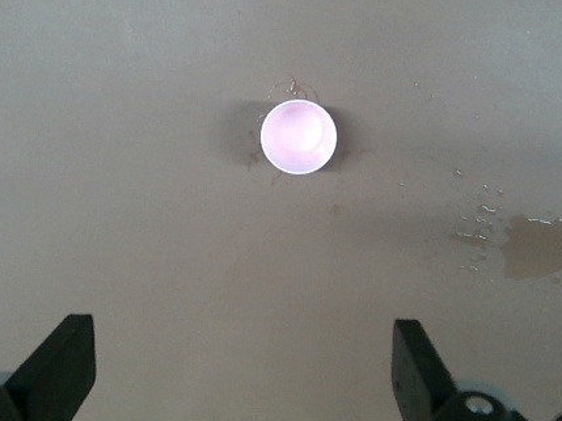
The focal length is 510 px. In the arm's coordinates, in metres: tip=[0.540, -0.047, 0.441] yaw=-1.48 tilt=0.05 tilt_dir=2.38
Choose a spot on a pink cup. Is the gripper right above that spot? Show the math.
Pink cup: pixel (296, 130)
Spot straight below the gripper: (280, 168)
Gap right in the image ≈ 0.018 m
Gap up in the image ≈ 0.039 m
Image right, in the arm's axes = (cos(yaw), sin(yaw)) = (cos(-1.48), sin(-1.48)) = (0.091, -0.996)
Image up, in the arm's axes = (-sin(yaw), cos(yaw)) = (0.996, 0.091)
Move = gap right · image right + gap up · image up = 0.018 · (0.091, -0.996) + 0.039 · (0.996, 0.091) = (0.040, -0.014) m
Goal = tip + move = (0.540, -0.047) + (0.040, -0.014) = (0.580, -0.061) m
Distance to move = √(0.040² + (-0.014)²) = 0.042 m
Lined up (within 0.02 m)? 0.042 ≥ 0.02, so no
